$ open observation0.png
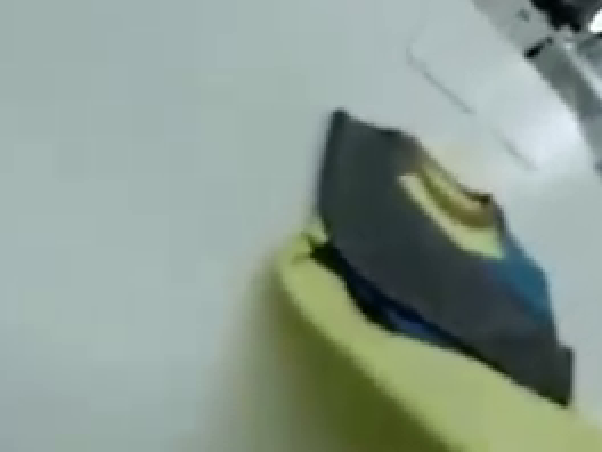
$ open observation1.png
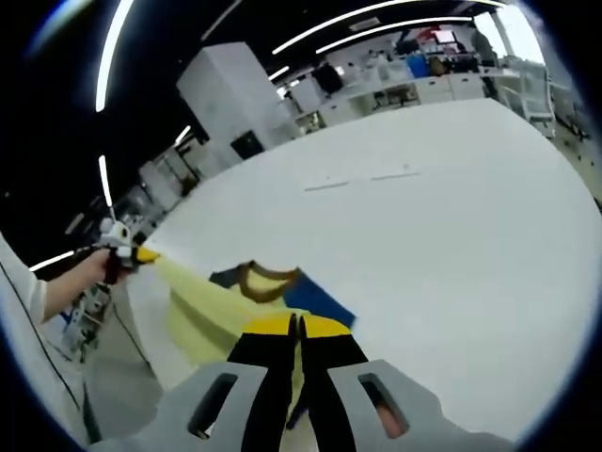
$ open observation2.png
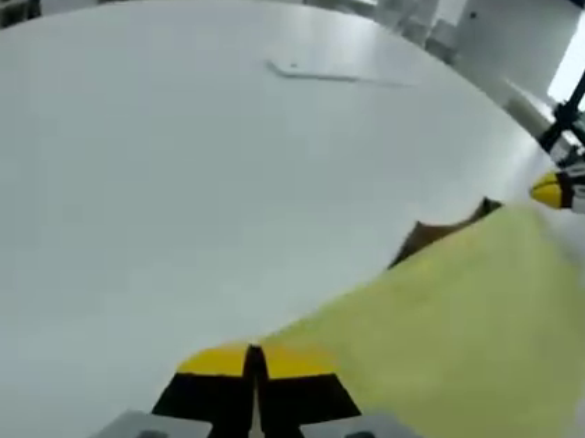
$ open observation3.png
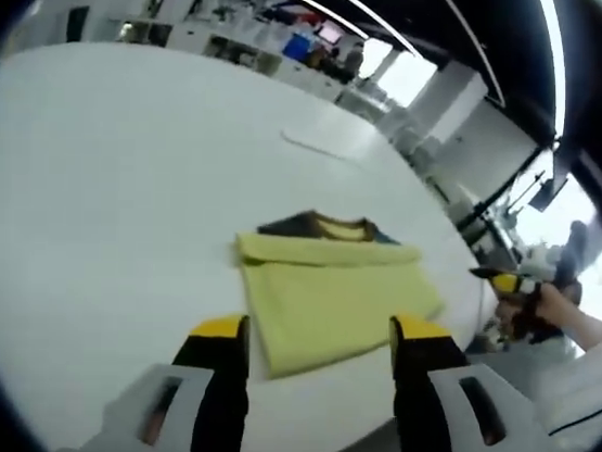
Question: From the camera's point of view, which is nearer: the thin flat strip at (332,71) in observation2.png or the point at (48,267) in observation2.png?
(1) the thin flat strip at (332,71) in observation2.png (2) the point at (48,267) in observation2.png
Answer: 2

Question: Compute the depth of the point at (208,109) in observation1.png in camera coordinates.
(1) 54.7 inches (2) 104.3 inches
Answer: 2

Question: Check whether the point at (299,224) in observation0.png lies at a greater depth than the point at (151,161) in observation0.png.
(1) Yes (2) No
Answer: 1

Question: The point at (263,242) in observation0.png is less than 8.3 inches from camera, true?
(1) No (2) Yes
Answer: 1

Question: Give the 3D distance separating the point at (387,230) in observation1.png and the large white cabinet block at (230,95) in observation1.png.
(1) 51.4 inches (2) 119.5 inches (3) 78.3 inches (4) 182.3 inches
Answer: 2

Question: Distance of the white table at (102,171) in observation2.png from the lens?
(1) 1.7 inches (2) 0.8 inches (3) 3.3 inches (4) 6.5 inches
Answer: 4

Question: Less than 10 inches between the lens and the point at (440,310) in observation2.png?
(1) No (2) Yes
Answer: 2

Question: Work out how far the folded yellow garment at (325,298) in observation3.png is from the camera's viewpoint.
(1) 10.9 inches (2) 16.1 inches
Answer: 1

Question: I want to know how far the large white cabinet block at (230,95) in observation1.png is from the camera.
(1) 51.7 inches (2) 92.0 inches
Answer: 2

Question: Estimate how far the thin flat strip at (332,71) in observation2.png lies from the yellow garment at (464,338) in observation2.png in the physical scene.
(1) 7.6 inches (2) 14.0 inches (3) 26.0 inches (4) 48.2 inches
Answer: 2

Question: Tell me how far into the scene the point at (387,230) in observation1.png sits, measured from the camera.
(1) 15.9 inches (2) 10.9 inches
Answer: 2

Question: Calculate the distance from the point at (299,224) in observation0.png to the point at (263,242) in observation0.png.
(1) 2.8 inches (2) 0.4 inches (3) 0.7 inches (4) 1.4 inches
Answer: 4

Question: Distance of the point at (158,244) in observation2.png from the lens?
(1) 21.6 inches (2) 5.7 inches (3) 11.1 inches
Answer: 2

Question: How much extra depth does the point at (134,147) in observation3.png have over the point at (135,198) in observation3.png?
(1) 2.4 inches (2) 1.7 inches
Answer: 2

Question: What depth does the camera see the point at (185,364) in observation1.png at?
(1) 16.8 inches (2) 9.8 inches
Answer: 2

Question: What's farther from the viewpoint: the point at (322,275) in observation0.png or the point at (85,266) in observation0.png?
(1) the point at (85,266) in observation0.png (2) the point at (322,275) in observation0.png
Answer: 2

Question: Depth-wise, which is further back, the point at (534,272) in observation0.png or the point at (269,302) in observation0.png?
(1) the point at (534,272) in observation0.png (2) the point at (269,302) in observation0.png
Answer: 1

